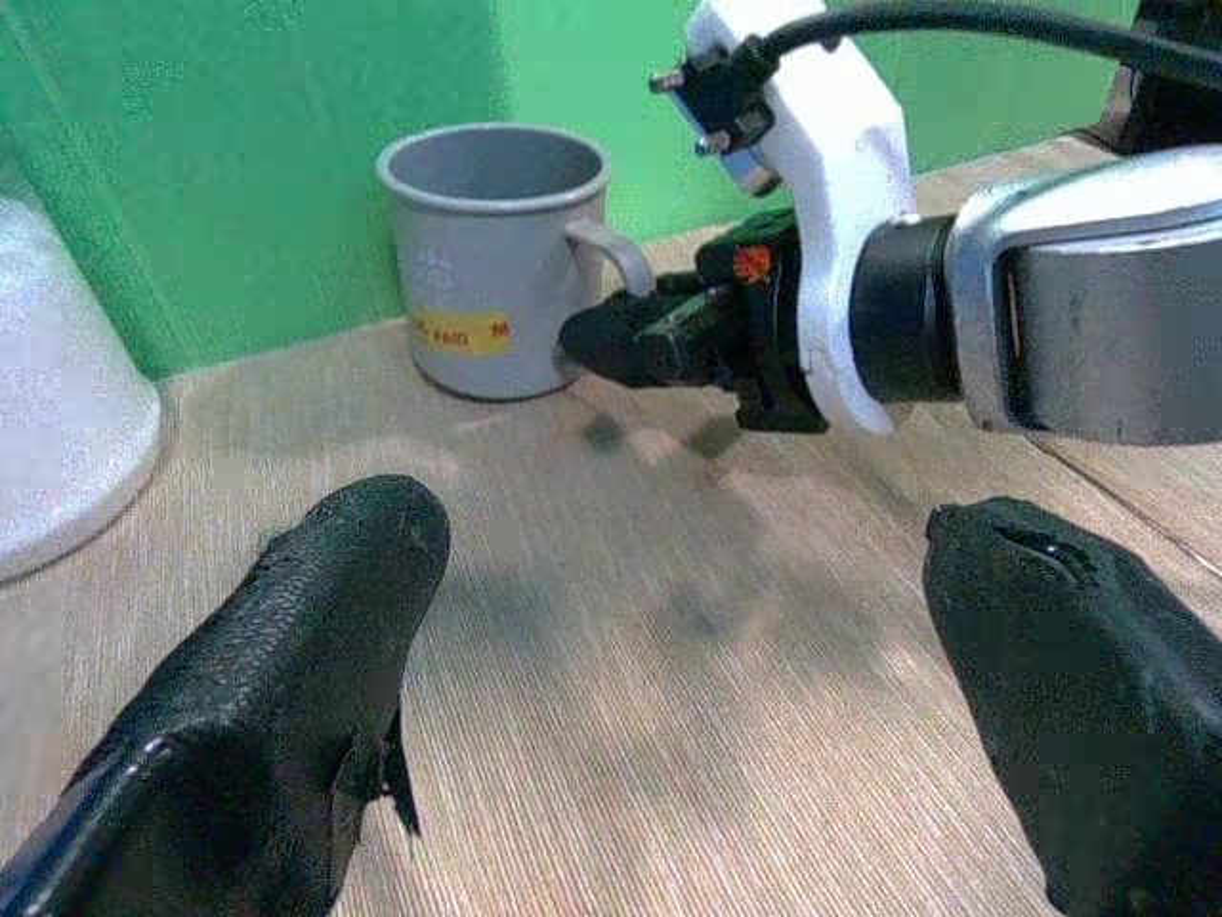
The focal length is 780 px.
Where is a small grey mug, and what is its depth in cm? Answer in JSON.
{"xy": [503, 239], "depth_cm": 25.2}
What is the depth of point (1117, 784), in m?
0.066
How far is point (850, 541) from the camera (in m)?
0.247
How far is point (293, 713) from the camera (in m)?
0.064
